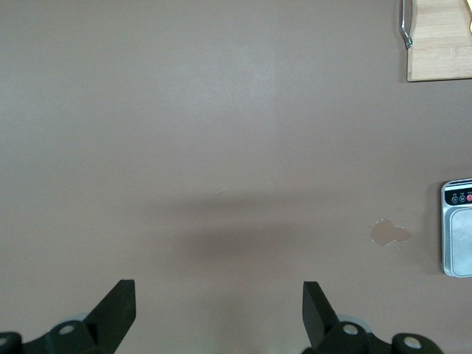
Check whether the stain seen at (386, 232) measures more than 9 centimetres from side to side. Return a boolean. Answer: false
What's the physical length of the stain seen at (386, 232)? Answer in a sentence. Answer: The real-world length of the stain seen at (386, 232) comes to approximately 7.0 centimetres.
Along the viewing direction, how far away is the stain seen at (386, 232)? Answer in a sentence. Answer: In this image, the depth of the stain seen at (386, 232) is roughly 59.7 centimetres.
